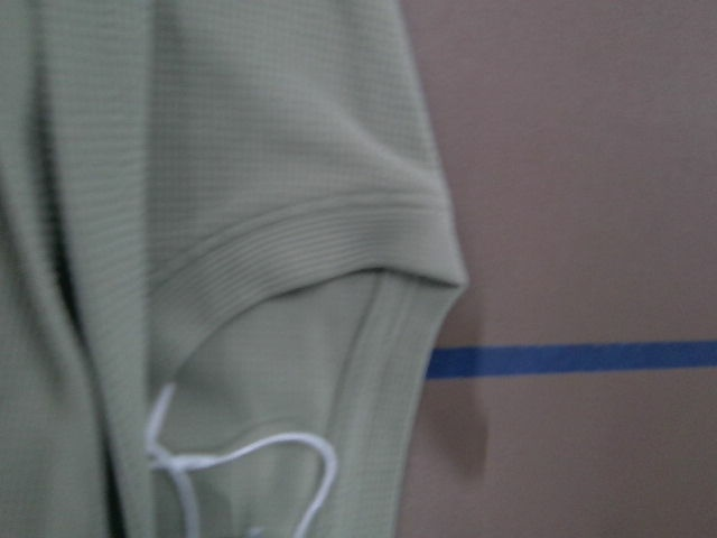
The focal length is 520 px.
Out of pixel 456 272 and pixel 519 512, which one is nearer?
pixel 456 272

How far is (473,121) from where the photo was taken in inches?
6.02

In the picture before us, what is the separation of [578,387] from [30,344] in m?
0.162

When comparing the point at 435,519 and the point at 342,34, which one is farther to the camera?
the point at 435,519

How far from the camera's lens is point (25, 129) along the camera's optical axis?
0.118 meters

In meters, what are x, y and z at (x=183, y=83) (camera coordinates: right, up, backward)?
(-0.044, 0.046, -0.129)

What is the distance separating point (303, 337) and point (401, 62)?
0.081 meters

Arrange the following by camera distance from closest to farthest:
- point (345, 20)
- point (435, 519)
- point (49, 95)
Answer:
1. point (49, 95)
2. point (345, 20)
3. point (435, 519)

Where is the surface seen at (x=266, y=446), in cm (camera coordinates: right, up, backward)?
(-2.6, -4.9, -14.2)

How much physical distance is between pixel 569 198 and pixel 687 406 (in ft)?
0.305

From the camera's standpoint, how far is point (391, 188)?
143 mm

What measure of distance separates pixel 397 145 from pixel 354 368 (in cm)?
6.4

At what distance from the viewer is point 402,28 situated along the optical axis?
0.470ft

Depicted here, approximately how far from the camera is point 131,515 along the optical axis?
0.132m

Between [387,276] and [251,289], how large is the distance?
0.124ft

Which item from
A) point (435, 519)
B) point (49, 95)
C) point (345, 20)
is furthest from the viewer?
point (435, 519)

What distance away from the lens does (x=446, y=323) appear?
0.157 m

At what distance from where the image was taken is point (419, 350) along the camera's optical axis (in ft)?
0.500

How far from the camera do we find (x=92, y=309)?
0.399ft

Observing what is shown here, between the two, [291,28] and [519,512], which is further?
[519,512]

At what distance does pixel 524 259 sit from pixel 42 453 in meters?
0.143

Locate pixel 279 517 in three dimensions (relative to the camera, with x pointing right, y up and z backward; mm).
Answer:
(-23, -70, -145)

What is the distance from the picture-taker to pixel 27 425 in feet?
0.407
